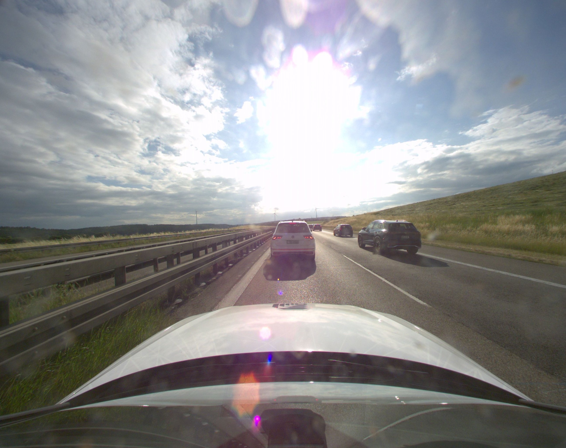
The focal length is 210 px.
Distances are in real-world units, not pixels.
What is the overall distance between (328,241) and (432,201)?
7213cm

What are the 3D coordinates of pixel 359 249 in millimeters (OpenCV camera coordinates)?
(4057, 1485, 11798)

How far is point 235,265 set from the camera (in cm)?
836

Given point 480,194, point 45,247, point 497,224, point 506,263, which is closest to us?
point 506,263

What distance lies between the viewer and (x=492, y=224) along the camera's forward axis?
2099 centimetres

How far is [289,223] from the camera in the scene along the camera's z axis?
8.43 m

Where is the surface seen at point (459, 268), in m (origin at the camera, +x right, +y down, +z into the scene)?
(5.62, 1.46, 6.90)

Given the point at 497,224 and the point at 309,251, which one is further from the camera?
the point at 497,224

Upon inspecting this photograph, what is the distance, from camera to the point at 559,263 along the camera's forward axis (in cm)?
747

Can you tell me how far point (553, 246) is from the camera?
10.3 meters

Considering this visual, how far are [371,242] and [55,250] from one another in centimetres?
2087

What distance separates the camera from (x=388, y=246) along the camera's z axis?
31.3 ft

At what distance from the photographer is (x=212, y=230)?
4435 centimetres

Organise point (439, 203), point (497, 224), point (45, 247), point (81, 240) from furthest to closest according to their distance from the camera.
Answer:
point (439, 203) → point (497, 224) → point (81, 240) → point (45, 247)

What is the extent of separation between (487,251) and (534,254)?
5.29 ft

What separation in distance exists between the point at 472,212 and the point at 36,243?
5011 centimetres

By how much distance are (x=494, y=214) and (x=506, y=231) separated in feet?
44.8

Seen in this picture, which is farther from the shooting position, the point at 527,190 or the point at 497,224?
the point at 527,190

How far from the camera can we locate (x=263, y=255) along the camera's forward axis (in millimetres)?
10345

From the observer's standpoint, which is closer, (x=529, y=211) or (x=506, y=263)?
(x=506, y=263)

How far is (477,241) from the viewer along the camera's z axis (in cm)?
1428

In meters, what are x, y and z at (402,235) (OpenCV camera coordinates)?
(5.01, 0.53, 9.15)

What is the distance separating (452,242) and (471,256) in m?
7.20
